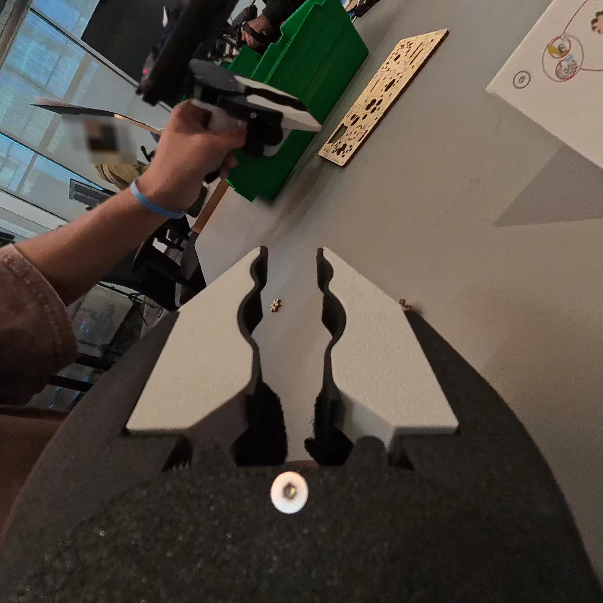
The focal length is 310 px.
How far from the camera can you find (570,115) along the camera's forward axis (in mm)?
122

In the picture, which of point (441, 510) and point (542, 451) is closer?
point (441, 510)

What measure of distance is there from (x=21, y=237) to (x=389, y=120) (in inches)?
213.80

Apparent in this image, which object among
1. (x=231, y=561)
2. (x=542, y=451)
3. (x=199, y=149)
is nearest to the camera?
(x=231, y=561)

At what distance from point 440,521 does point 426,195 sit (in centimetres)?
23.1

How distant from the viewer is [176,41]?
0.253 meters

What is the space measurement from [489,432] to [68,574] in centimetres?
7.3

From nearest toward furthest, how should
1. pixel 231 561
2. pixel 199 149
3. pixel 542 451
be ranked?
pixel 231 561
pixel 542 451
pixel 199 149

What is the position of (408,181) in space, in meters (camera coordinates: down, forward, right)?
(-0.105, 0.256, 0.091)

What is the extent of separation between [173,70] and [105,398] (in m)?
0.321

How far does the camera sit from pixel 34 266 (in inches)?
13.52

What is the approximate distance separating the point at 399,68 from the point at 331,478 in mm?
428

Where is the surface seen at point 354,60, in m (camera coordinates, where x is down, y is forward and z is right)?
(-0.358, 0.428, 0.079)

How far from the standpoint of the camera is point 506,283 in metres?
0.165

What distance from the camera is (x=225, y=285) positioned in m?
0.105

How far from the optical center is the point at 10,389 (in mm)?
341

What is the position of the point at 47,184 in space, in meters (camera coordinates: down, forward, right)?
(-1.672, 4.127, -3.580)

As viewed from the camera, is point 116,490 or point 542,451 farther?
point 542,451

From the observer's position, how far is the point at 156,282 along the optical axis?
1.349m

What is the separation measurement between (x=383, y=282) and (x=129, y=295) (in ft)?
14.513

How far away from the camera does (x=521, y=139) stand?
0.190m

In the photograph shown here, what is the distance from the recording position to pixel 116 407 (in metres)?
0.068
